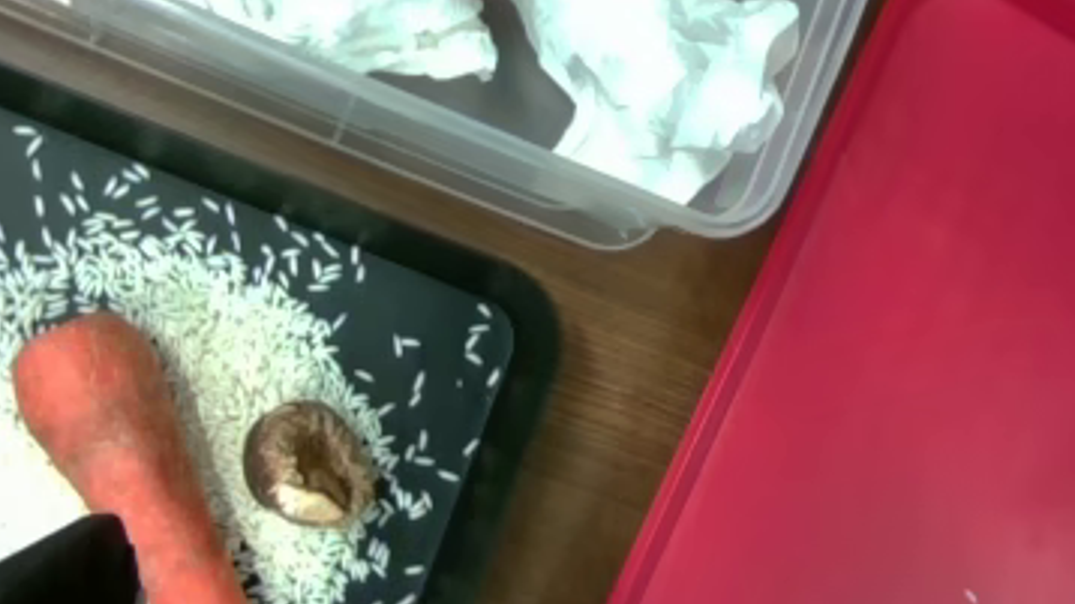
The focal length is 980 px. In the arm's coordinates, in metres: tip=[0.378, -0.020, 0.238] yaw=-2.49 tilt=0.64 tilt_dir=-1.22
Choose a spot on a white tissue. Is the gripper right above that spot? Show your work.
White tissue: at (662, 52)
Going straight down, the gripper lands at: (458, 421)
Error right in the image ≈ 0.056 m
Error up in the image ≈ 0.117 m
Image right, in the arm's axes = (cos(yaw), sin(yaw)) = (cos(-2.49), sin(-2.49)) = (-0.795, -0.606)
Image up, in the arm's axes = (-sin(yaw), cos(yaw)) = (0.606, -0.795)
Move = error right × image right + error up × image up = 0.056 × (-0.795, -0.606) + 0.117 × (0.606, -0.795) = (0.026, -0.127) m
Goal = tip + move = (0.378, -0.020) + (0.026, -0.127) = (0.404, -0.147) m
Length of the move = √(0.026² + (-0.127)²) = 0.130 m
Lined up (within 0.02 m)? 0.130 ≥ 0.02, so no
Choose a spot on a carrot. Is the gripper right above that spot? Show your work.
Carrot: at (88, 374)
Going straight down, the gripper lands at: (458, 421)
Error right in the image ≈ -0.108 m
Error up in the image ≈ 0.015 m
Image right, in the arm's axes = (cos(yaw), sin(yaw)) = (cos(-2.49), sin(-2.49)) = (-0.795, -0.606)
Image up, in the arm's axes = (-sin(yaw), cos(yaw)) = (0.606, -0.795)
Move = error right × image right + error up × image up = -0.108 × (-0.795, -0.606) + 0.015 × (0.606, -0.795) = (0.095, 0.054) m
Goal = tip + move = (0.378, -0.020) + (0.095, 0.054) = (0.473, 0.034) m
Length of the move = √(0.095² + 0.054²) = 0.109 m
Lined up (within 0.02 m)? 0.109 ≥ 0.02, so no
